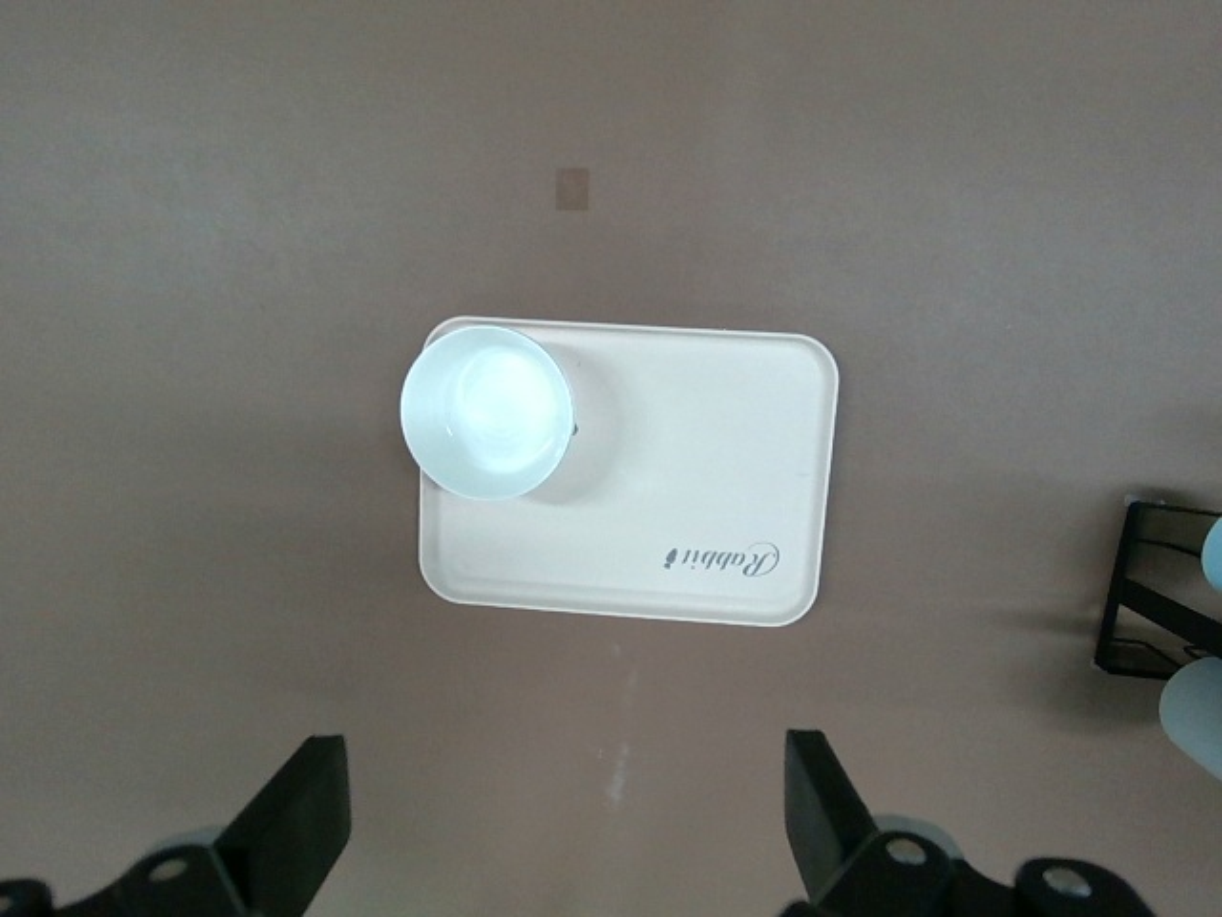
the white bowl @ (485, 405) width: 12cm
the white bowl @ (485, 405) camera distance: 54cm
